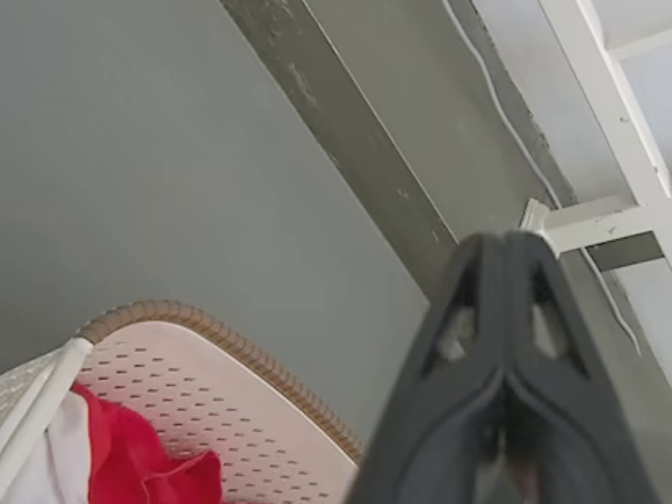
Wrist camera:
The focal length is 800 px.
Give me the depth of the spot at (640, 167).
828 millimetres or so.
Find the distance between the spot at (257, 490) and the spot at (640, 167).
I'd say 524 millimetres.
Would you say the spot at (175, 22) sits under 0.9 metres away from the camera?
yes
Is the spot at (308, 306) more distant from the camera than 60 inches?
no
